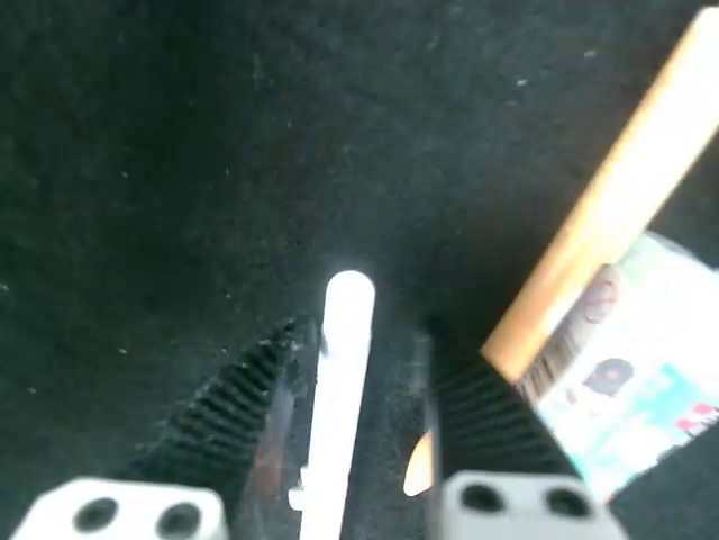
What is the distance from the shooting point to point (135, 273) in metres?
0.13

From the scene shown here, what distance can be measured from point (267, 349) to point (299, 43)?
65 mm

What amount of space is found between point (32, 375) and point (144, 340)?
0.04 meters

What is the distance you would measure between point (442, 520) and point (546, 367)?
62mm

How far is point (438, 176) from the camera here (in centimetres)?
11.2

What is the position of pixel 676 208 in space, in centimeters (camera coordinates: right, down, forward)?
(7.2, -1.2, 11.3)

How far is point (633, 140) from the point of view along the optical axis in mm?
103

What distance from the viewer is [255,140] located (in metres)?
0.11

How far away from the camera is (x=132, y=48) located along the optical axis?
0.10m

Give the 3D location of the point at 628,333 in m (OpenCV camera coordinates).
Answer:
(0.060, 0.016, 0.112)

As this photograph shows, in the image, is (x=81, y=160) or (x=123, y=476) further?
(x=81, y=160)

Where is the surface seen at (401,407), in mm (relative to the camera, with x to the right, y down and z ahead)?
(14, 42, 146)

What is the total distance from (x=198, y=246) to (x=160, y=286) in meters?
0.02

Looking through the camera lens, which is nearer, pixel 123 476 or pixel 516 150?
pixel 123 476

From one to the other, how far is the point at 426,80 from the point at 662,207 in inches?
2.37

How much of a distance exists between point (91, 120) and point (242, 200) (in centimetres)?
3.5

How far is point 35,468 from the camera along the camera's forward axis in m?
0.17

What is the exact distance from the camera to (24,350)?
0.468ft

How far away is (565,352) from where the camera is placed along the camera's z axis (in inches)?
4.70

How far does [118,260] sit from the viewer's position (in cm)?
12.6
